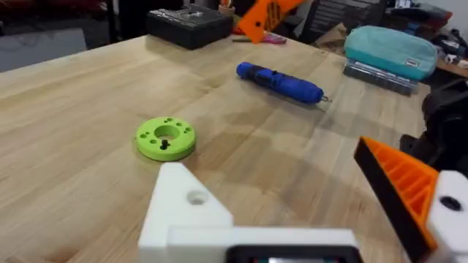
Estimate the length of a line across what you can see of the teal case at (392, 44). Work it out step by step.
True span ≈ 11.1 cm
Endpoints: (385, 70), (397, 31)
Span in the image = √((397 - 385)² + (70 - 31)²) = 41 px
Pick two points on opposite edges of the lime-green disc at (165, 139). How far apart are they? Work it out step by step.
True span ≈ 8.5 cm
Endpoints: (136, 139), (195, 139)
Span in the image = 195 - 136 = 59 px
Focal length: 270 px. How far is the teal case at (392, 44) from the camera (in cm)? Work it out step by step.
Distance = focal length · true span / span in the image = 270 · 11.1 / 41 = 73.1 cm
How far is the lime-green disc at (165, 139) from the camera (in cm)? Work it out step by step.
Distance = focal length · true span / span in the image = 270 · 8.5 / 59 = 38.9 cm
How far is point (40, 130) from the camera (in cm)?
39.1
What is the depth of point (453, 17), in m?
1.524
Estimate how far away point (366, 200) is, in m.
0.389
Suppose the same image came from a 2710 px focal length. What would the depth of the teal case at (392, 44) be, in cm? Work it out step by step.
Distance = focal length · true span / span in the image = 2710 · 11.1 / 41 = 733.7 cm
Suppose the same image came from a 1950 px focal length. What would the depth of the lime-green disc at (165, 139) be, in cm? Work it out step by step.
Distance = focal length · true span / span in the image = 1950 · 8.5 / 59 = 280.9 cm
